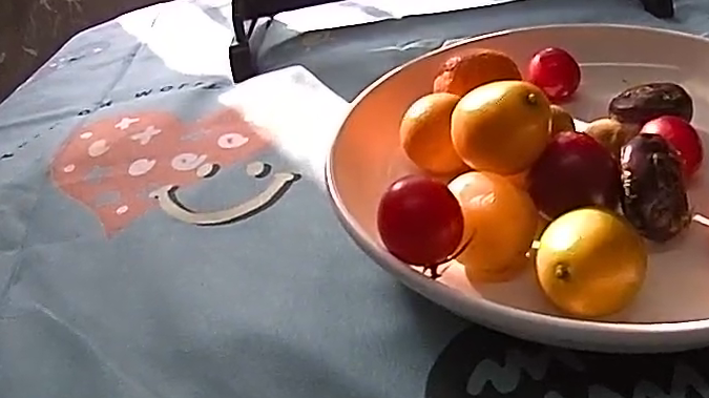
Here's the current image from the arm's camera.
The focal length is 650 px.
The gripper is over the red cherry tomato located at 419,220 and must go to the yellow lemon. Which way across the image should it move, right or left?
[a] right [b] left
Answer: [a]
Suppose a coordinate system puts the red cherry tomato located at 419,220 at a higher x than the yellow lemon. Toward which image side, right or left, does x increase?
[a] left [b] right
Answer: [a]
